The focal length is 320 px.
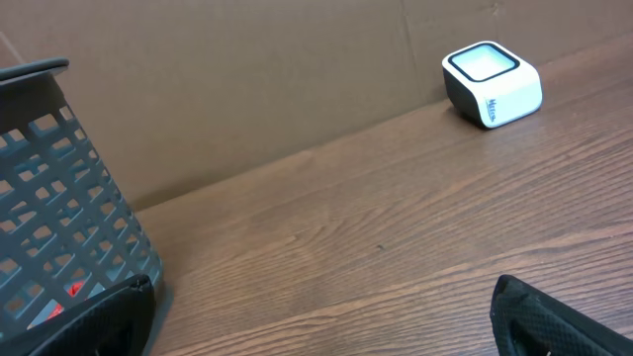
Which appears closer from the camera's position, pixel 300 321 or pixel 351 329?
pixel 351 329

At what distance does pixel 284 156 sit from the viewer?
0.66 meters

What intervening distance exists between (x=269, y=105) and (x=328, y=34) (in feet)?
0.55

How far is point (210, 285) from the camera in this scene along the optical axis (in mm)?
392

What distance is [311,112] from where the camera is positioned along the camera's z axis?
617 millimetres

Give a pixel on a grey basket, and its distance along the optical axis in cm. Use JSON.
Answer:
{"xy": [49, 207], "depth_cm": 25.3}

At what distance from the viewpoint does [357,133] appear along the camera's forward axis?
0.61 metres

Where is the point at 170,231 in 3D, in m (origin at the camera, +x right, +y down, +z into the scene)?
(-0.255, 0.091, 0.553)

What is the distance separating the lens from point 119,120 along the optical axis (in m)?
0.62

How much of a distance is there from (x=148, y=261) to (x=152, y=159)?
0.36 metres

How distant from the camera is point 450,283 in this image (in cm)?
27.6

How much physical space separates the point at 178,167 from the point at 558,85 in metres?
0.70

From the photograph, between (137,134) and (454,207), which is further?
(137,134)

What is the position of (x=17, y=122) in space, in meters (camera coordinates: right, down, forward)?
(-0.234, -0.045, 0.247)

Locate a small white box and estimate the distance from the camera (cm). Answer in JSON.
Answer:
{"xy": [492, 84], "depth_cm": 43.3}

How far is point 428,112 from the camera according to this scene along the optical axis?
22.63 inches

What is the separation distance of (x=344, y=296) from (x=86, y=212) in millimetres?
249

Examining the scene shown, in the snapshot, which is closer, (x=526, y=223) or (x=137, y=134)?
(x=526, y=223)

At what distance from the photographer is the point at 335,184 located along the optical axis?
48.4cm

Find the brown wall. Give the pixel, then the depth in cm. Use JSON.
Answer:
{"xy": [247, 80], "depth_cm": 58.8}
